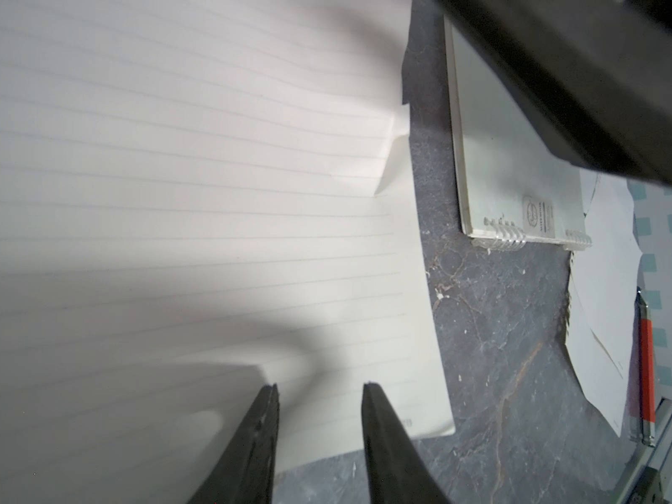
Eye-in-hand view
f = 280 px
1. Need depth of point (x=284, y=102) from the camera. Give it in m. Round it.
I'd say 0.11 m.
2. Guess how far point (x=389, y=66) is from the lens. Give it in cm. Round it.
Looks like 15 cm.
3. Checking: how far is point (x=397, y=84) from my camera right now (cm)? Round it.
16 cm from the camera.
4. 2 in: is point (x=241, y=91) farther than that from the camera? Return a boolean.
True
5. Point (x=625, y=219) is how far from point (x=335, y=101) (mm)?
The distance is about 511 mm.
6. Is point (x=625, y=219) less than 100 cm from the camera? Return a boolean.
True
